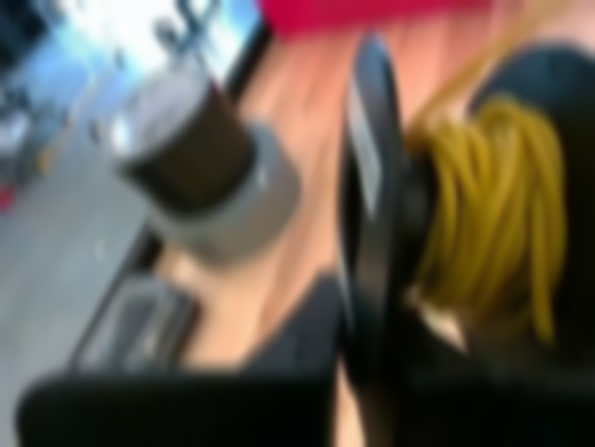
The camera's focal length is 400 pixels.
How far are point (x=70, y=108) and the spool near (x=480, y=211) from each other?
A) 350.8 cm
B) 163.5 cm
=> A
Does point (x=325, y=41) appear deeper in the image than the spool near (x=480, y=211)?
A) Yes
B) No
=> A
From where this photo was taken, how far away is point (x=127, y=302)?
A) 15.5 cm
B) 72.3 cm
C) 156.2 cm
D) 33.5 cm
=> D
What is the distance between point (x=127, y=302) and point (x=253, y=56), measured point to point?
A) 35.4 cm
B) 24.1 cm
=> A
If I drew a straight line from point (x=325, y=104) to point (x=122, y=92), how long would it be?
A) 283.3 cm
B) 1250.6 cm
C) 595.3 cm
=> A
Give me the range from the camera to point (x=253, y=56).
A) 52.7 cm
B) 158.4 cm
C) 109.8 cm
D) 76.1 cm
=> A
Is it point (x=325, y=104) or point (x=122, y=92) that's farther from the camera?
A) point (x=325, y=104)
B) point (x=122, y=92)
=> B
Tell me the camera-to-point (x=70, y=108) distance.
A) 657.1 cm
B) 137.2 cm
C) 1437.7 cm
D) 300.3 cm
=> D
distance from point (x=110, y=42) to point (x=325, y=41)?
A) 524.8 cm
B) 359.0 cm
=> B
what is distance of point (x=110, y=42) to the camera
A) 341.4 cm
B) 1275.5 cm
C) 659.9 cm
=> A
